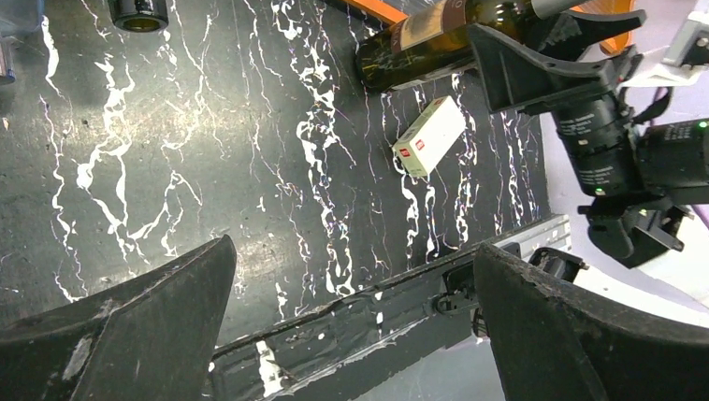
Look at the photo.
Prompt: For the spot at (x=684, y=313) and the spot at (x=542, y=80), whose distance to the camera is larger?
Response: the spot at (x=684, y=313)

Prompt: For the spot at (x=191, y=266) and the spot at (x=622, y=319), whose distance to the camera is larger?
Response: the spot at (x=191, y=266)

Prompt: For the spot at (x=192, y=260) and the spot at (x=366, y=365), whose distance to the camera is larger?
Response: the spot at (x=366, y=365)

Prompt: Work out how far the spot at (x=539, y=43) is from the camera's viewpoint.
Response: 366mm

